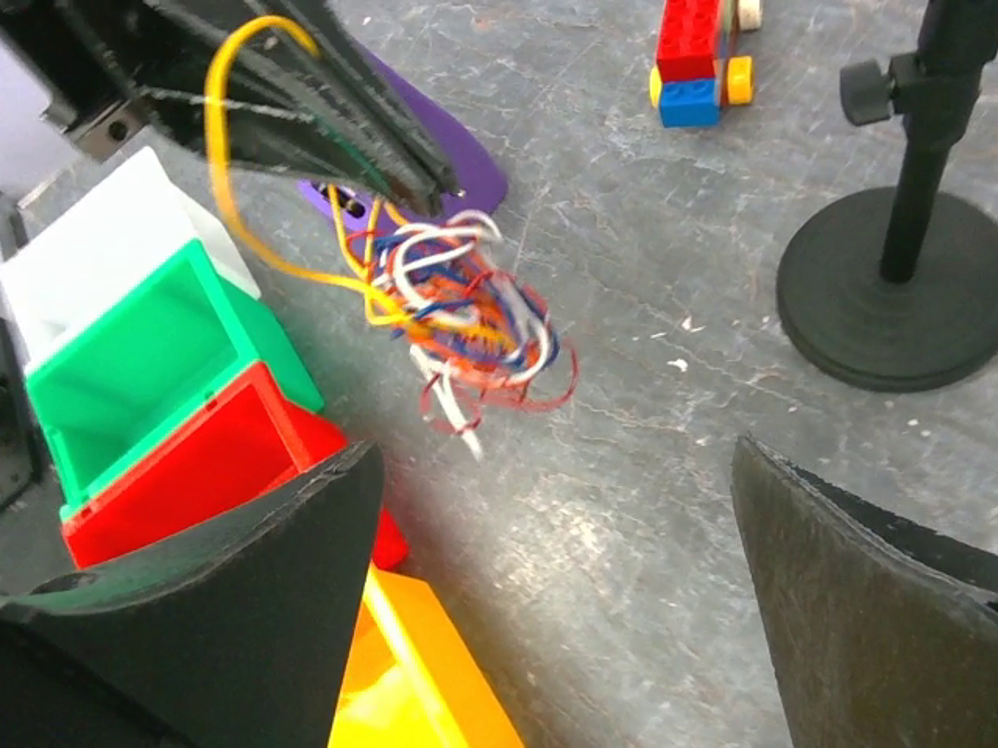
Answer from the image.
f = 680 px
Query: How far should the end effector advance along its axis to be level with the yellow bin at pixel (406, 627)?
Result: 16 mm
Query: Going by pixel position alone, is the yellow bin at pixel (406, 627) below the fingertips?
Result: yes
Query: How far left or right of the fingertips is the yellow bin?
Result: left by 64 mm
